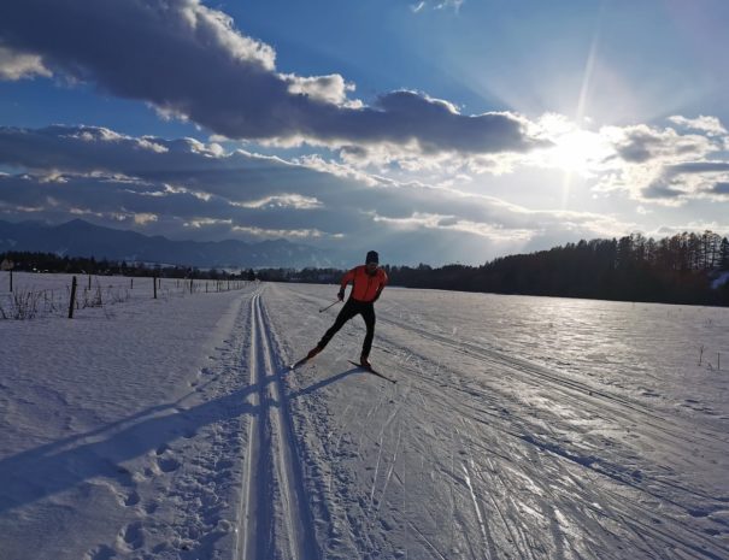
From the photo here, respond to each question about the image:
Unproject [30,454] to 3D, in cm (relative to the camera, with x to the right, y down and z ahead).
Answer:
(-306, 160, 405)

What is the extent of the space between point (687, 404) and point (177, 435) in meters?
7.51

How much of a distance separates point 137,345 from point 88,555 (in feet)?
26.7

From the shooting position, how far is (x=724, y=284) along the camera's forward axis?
69938 millimetres

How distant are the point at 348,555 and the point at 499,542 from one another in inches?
41.9

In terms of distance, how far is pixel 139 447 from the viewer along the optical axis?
444 cm

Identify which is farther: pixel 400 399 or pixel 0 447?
pixel 400 399

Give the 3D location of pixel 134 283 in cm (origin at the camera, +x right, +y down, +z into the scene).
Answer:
(-3098, 49, 5962)

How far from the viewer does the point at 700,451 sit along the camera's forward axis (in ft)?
16.4

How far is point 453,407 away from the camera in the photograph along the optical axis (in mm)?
6160

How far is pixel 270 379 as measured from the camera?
7.34 metres

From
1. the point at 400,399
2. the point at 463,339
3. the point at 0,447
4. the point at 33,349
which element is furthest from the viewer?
the point at 463,339

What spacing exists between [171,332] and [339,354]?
17.6 ft

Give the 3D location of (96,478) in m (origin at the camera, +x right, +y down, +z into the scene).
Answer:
(-2.27, 1.69, 3.76)

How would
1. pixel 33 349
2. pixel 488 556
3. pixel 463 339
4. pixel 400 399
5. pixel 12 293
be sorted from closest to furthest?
pixel 488 556 → pixel 400 399 → pixel 33 349 → pixel 463 339 → pixel 12 293

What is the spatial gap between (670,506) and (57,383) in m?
7.57

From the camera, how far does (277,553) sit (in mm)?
2850

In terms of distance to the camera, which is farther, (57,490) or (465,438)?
(465,438)

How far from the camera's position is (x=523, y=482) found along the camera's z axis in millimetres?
3982

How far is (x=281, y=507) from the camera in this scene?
3.39 m

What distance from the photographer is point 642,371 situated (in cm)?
957

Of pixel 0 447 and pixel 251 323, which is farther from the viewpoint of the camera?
pixel 251 323

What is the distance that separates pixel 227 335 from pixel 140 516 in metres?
9.34
